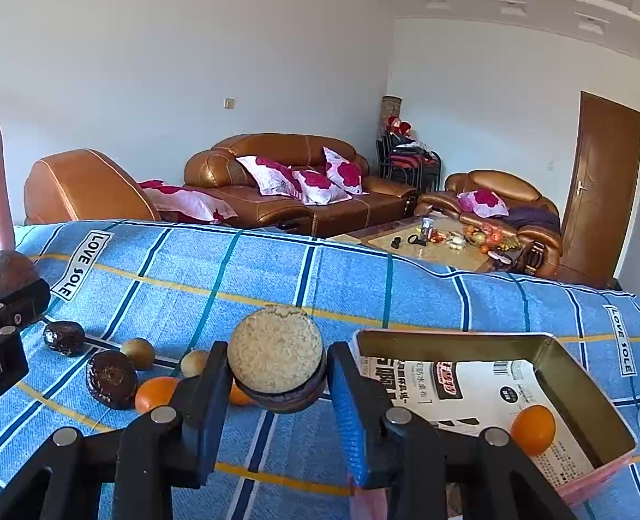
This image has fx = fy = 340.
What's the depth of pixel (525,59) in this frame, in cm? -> That's 296.7 centimetres.
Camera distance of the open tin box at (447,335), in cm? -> Maybe 24.6 centimetres.
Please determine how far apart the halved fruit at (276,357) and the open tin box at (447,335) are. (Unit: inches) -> Approximately 7.3 inches.
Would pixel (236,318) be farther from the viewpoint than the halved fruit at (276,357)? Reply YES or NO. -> YES.
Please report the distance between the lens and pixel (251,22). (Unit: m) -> 2.300 metres, roughly.
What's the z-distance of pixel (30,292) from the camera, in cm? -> 11.7 centimetres, roughly.
